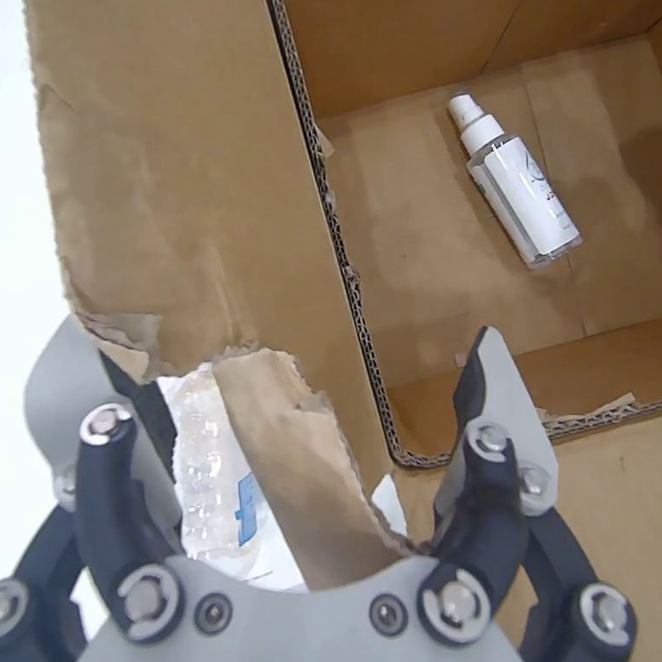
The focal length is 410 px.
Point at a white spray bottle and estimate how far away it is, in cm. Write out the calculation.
Position in the image: (517, 192)
Endpoints: (456, 94), (558, 256)
Span in the image = sqrt((558 - 456)^2 + (256 - 94)^2) = 191 px
Real span: about 15.2 cm
Depth = focal length * real span / span in the image = 410 * 15.2 / 191 = 32.6 cm
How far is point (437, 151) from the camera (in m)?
0.349
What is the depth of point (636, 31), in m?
0.321
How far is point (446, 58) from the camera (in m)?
0.306
